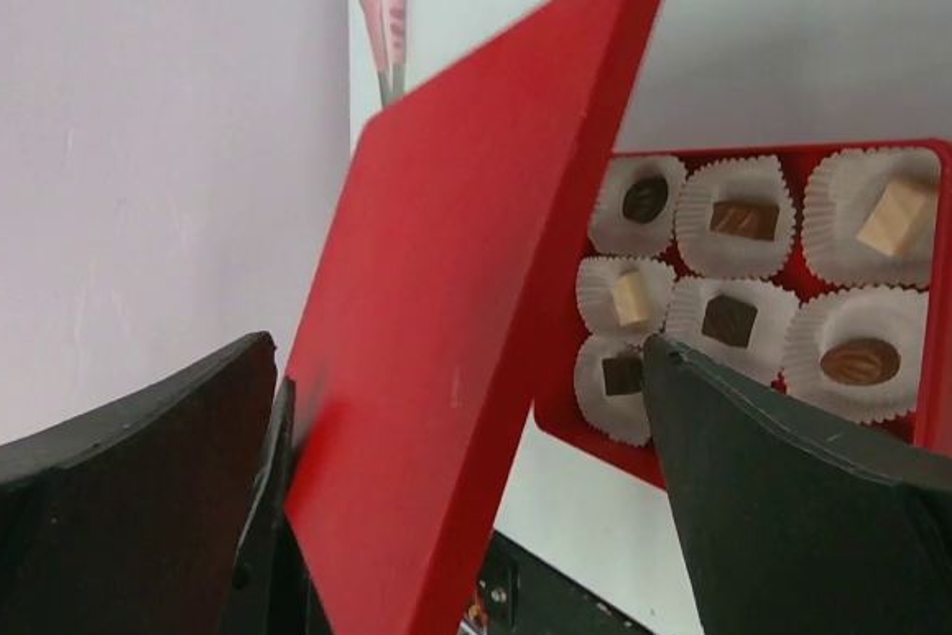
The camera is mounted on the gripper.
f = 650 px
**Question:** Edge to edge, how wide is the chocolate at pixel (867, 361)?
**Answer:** 2.3 cm

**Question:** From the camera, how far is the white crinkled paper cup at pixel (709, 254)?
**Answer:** 39.2 cm

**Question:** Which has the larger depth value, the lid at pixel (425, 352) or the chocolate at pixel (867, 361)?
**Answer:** the chocolate

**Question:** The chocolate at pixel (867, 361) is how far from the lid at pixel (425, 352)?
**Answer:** 25.7 cm

